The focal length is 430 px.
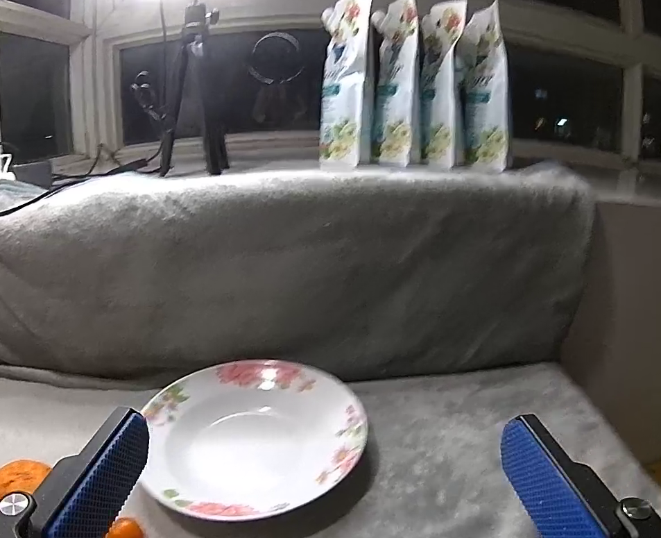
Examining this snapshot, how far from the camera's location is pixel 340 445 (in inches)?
11.62

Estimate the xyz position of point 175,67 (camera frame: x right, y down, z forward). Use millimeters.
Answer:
(-175, -233, 429)

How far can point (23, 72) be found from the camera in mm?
727

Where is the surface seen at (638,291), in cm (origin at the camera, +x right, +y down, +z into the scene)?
(36.4, 2.1, 41.0)

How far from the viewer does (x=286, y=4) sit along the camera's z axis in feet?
3.07

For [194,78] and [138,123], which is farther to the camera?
[138,123]

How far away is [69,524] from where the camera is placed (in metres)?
0.06

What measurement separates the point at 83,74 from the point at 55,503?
1188 millimetres

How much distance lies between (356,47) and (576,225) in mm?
317

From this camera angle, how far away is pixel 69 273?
13.52 inches

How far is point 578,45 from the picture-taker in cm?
99.1

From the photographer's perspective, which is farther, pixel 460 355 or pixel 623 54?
pixel 623 54

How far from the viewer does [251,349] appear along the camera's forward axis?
1.266ft

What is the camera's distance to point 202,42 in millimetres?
418

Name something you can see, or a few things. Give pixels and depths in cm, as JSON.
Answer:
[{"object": "empty plate", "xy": [179, 491], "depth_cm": 25.0}]

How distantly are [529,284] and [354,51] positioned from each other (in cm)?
32.9

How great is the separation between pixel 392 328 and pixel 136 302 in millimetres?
236

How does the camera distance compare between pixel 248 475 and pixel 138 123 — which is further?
pixel 138 123
